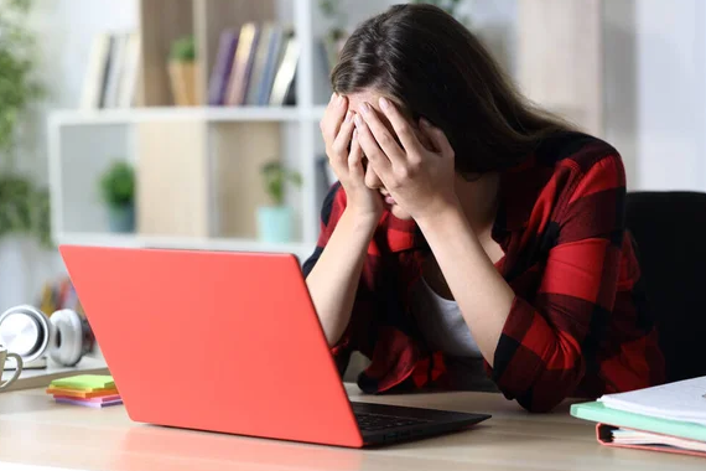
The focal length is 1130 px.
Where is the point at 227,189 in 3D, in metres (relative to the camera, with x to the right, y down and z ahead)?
(-0.41, -0.15, 3.64)

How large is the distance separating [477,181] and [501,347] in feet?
1.01

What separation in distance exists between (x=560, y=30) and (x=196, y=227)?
136 cm

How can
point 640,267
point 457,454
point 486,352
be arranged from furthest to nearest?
point 640,267 > point 486,352 > point 457,454

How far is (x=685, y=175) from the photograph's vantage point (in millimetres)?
3023

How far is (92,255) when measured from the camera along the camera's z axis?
1.12m

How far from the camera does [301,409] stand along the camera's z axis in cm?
105

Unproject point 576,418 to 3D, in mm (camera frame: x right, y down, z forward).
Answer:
(236, 193, 1194)

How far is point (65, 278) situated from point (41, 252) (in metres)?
0.26

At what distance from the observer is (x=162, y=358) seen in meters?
1.12

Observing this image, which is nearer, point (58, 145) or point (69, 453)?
point (69, 453)

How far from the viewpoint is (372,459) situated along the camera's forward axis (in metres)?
1.00

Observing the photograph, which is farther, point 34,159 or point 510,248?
point 34,159

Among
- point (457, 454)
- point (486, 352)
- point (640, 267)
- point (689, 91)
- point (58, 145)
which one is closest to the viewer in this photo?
point (457, 454)

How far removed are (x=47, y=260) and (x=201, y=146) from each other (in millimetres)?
1129

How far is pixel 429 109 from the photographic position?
1345 mm

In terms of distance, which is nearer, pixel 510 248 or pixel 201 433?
pixel 201 433

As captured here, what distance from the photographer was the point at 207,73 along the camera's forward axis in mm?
3506

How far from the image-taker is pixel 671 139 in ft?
9.97

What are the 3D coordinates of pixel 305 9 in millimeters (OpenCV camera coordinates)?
(-137, -650, 3248)

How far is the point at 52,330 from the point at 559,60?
1.78 meters

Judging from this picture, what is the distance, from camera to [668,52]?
9.88 ft

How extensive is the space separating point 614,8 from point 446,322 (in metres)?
1.84
